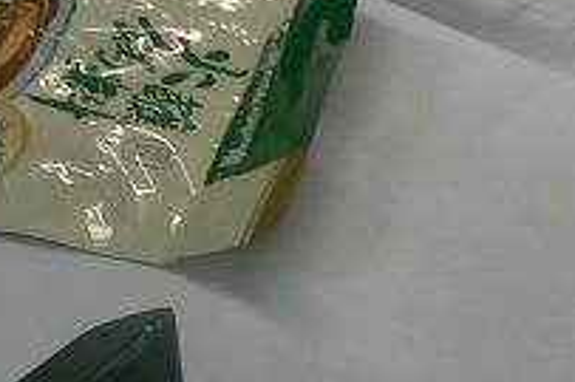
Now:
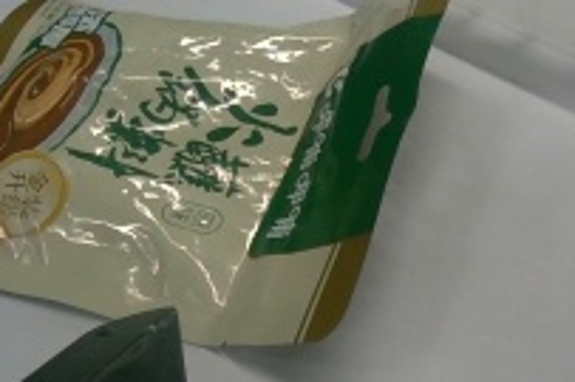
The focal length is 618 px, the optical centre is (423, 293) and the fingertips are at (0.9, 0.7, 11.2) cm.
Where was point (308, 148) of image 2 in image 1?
[258, 86]
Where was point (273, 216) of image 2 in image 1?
[226, 148]
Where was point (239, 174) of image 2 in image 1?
[193, 112]
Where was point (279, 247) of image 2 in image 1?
[230, 173]
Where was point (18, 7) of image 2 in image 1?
out of view
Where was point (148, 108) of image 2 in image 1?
[105, 57]
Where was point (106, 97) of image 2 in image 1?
[63, 47]
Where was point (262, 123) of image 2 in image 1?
[214, 67]
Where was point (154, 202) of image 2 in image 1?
[114, 141]
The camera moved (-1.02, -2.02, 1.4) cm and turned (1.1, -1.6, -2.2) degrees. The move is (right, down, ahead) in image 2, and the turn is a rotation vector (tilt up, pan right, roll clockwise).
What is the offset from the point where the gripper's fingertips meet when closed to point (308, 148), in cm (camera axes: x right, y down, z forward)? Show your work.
Match in image 1: (258, 86)
Lens distortion: small
Corrected for the turn = (258, 86) rotated by (-1.1, 1.6, 2.2) degrees = (285, 95)
Shift in y = 95 - 148 = -53 px
Pixels from centre = 95 - 293 = -198 px
Depth = (focal length * move down - pixels from centre * move ahead) / shift = (618 * (-2.02) - (-198) * 1.4) / (-53) = (-1248.36 - (-277.2)) / (-53) = -971.16 / (-53) = 18.3 cm
Right of the camera = (x - centre x) * depth / focal length = (308 - 423) * 18.3 / 618 = -3.4 cm
Down from the camera = (y - centre y) * depth / focal length = (148 - 293) * 18.3 / 618 = -4.3 cm
From the fingertips = (right, down, depth) - fingertips = (-3.4, -4.3, 18.3) - (0.9, 0.7, 11.2) = (-4.3, -5.0, 7.1) cm
Between the fingers? no
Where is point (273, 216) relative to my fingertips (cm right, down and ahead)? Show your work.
Match in image 1: (226, 148)
Lens distortion: small
Corrected for the turn = (226, 148) rotated by (-1.1, 1.6, 2.2) degrees = (251, 155)
Shift in y = 155 - 216 = -61 px
Pixels from centre = 155 - 293 = -138 px
Depth = (focal length * move down - pixels from centre * move ahead) / shift = (618 * (-2.02) - (-138) * 1.4) / (-61) = (-1248.36 - (-193.2)) / (-61) = -1055.16 / (-61) = 17.3 cm
Right of the camera = (x - centre x) * depth / focal length = (273 - 423) * 17.3 / 618 = -4.2 cm
Down from the camera = (y - centre y) * depth / focal length = (216 - 293) * 17.3 / 618 = -2.2 cm
From the fingertips = (right, down, depth) - fingertips = (-4.2, -2.2, 17.3) - (0.9, 0.7, 11.2) = (-5.1, -2.9, 6.1) cm
Between the fingers? no
